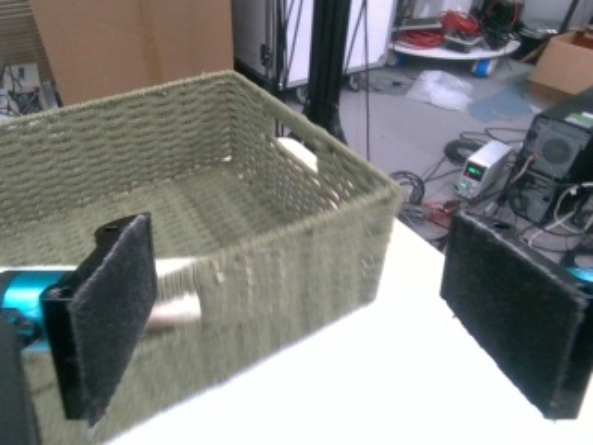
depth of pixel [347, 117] approximately 2.11m
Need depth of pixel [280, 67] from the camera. approximately 1.14m
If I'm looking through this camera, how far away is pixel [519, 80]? approximately 2.51m
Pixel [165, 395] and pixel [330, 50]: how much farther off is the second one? approximately 0.96m
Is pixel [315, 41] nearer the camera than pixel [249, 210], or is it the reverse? pixel [249, 210]
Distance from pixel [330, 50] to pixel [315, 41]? approximately 0.05m
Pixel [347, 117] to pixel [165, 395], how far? approximately 1.99m
